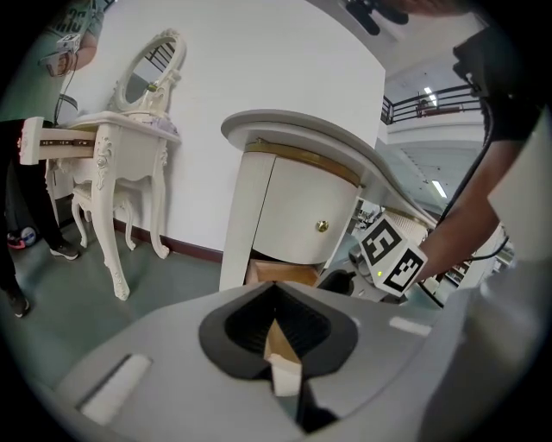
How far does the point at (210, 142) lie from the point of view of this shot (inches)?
24.4 inches
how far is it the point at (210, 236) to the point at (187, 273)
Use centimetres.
28.1 centimetres
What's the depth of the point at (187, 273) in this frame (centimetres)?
69.6 centimetres
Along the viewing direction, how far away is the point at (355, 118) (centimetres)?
64.9 centimetres
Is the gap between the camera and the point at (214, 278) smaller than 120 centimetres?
yes
